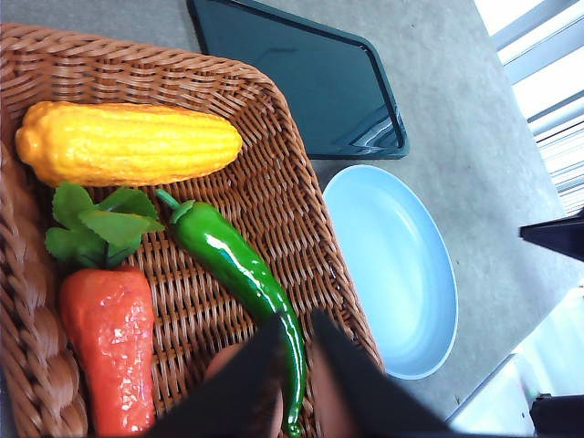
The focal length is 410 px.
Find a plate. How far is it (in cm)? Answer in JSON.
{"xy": [388, 234], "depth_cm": 44.0}
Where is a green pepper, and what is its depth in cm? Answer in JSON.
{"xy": [202, 230], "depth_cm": 24.7}
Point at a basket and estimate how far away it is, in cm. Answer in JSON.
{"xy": [266, 192], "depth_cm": 30.6}
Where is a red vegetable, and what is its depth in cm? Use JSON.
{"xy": [106, 305], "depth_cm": 19.4}
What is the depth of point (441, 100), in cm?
65.5
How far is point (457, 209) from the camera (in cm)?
57.0
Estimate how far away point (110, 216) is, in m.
0.177
